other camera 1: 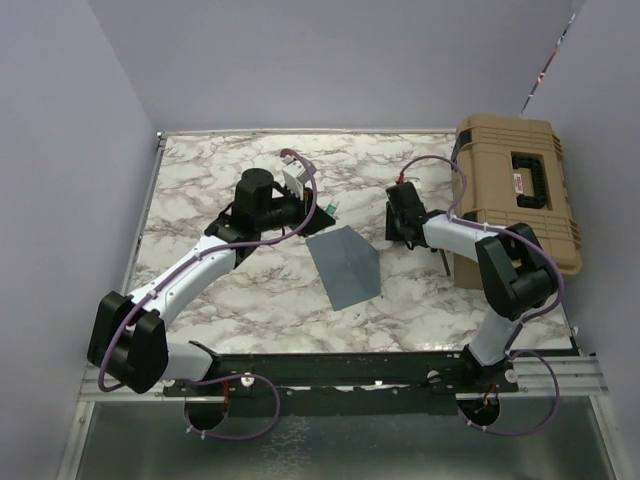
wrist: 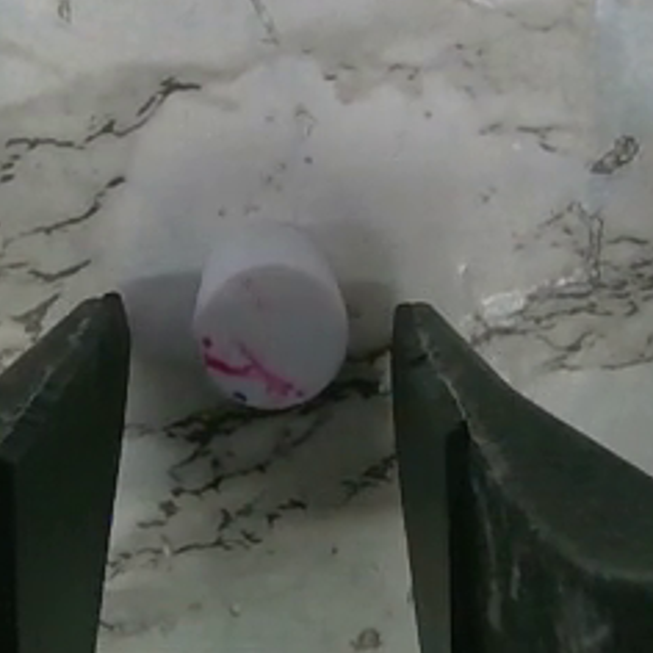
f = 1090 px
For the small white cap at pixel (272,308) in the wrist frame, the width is 0.8 inches.
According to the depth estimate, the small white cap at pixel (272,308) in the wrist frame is 5.4 inches from the camera.
